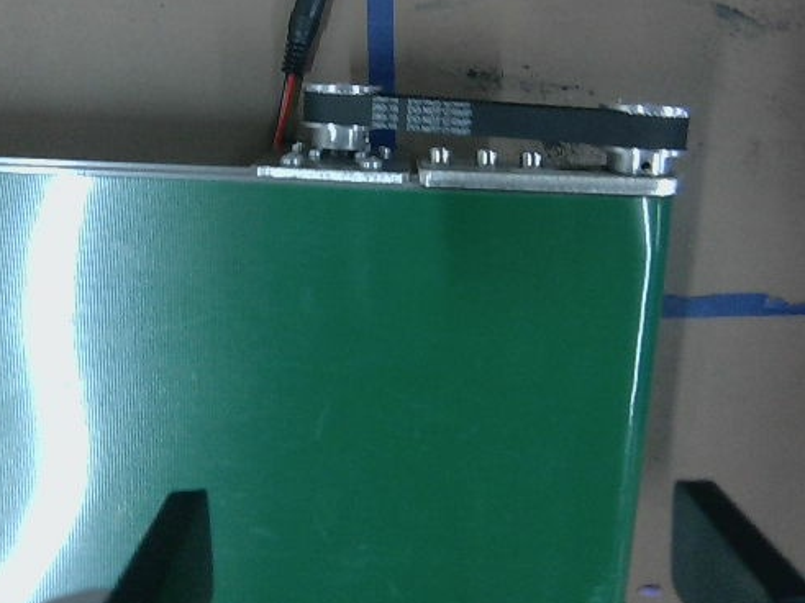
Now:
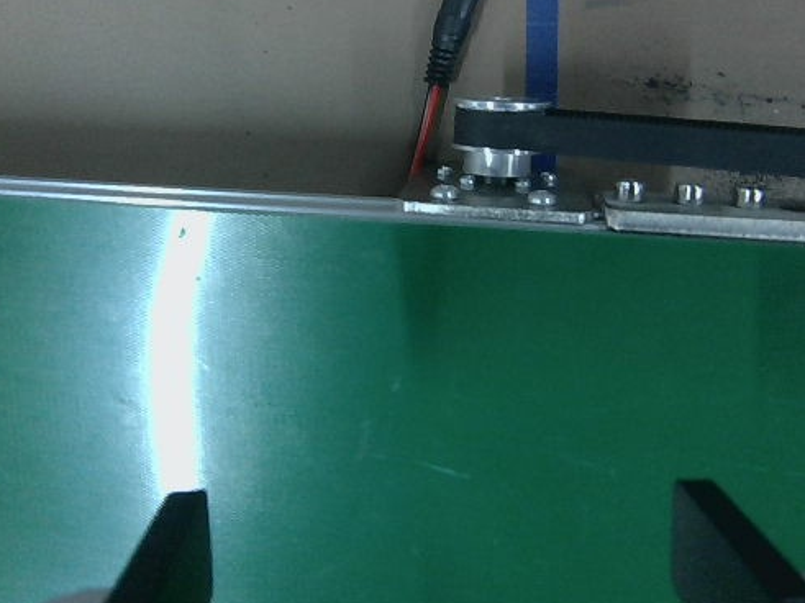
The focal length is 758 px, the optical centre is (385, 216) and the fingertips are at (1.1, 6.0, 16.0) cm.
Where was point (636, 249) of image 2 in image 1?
[444, 203]
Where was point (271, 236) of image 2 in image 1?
[140, 198]
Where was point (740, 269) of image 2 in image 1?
[520, 216]
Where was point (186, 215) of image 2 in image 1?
[64, 181]
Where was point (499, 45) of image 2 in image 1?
[345, 40]
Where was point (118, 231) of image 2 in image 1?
[1, 197]
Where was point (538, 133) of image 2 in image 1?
[371, 112]
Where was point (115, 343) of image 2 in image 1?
out of view
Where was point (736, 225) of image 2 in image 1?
[517, 180]
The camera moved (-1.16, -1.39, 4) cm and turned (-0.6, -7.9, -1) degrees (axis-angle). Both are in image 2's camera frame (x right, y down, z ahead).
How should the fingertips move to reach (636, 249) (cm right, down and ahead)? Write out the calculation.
Match in image 1: (444, 203)
Lens distortion: small
Corrected for the turn = (444, 203) rotated by (0.6, 7.9, 1) degrees = (551, 197)
Shift in x = 551 − 636 = -85 px
Pixels from centre = 551 − 385 = 166 px
Depth = (focal length × move right − pixels from centre × move ahead) ÷ shift = (758 × (-1.16) − 166 × 4) ÷ (-85) = (-879.28 − 664) ÷ (-85) = -1543.28 ÷ (-85) = 18.2 cm
Right of the camera = (x − centre x) × depth ÷ focal length = (636 − 385) × 18.2 ÷ 758 = 6.0 cm
Down from the camera = (y − centre y) × depth ÷ focal length = (249 − 216) × 18.2 ÷ 758 = 0.8 cm
Offset = (right, down, depth) − fingertips = (6.0, 0.8, 18.2) − (1.1, 6.0, 16.0) = (4.9, -5.2, 2.2) cm
Is that point where the fingertips would close? no
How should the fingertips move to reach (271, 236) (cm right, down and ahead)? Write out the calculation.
Match in image 1: (140, 198)
Lens distortion: small
Corrected for the turn = (140, 198) rotated by (0.6, 7.9, 1) degrees = (252, 188)
Shift in y = 188 − 236 = -48 px
Pixels from centre = 188 − 216 = -28 px
Depth = (focal length × move down − pixels from centre × move ahead) ÷ shift = (758 × (-1.39) − (-28) × 4) ÷ (-48) = (-1053.62 − (-112)) ÷ (-48) = -941.62 ÷ (-48) = 19.6 cm
Right of the camera = (x − centre x) × depth ÷ focal length = (271 − 385) × 19.6 ÷ 758 = -2.9 cm
Down from the camera = (y − centre y) × depth ÷ focal length = (236 − 216) × 19.6 ÷ 758 = 0.5 cm
Offset = (right, down, depth) − fingertips = (-2.9, 0.5, 19.6) − (1.1, 6.0, 16.0) = (-4.0, -5.5, 3.6) cm
Is that point where the fingertips would close? no
